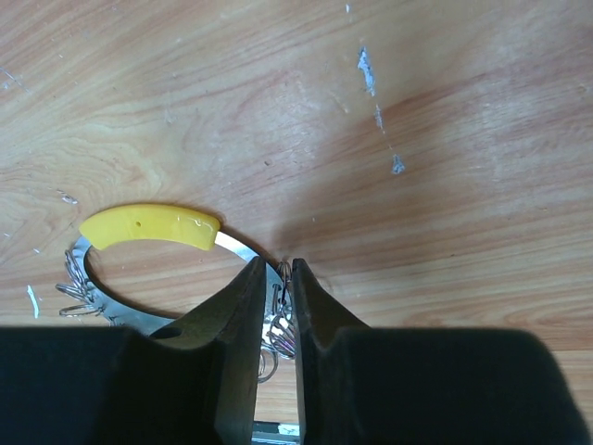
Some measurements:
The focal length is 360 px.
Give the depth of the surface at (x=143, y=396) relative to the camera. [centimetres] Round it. 4 centimetres
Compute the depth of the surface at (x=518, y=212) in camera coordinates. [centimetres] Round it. 12 centimetres
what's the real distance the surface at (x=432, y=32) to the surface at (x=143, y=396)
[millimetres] 112 millimetres
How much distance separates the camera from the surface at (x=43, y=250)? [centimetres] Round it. 21 centimetres
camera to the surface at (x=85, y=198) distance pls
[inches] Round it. 7 inches
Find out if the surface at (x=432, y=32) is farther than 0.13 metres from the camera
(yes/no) no
